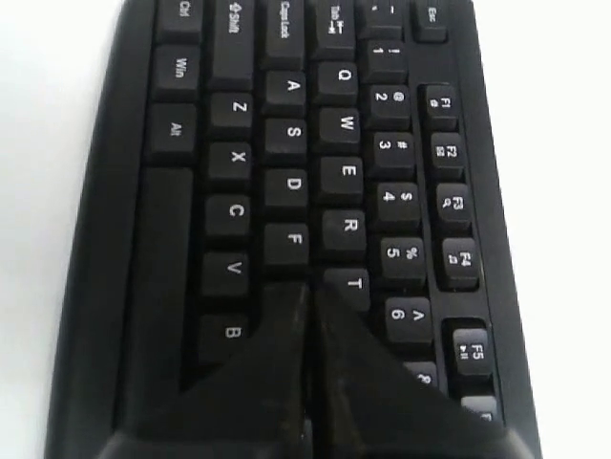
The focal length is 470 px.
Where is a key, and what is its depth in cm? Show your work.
Location: (177, 62)
Endpoints: (153, 72), (199, 74)
Size in the image = sqrt((199 - 153)**2 + (74 - 72)**2) = 46 px
Real size ~ 1.6 cm
Depth = focal length * real size / size in the image = 470 * 1.6 / 46 = 16.3 cm
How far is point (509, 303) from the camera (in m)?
0.153
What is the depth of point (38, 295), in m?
0.154
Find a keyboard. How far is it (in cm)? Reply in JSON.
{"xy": [215, 343], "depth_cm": 13.9}
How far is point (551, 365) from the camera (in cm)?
16.8
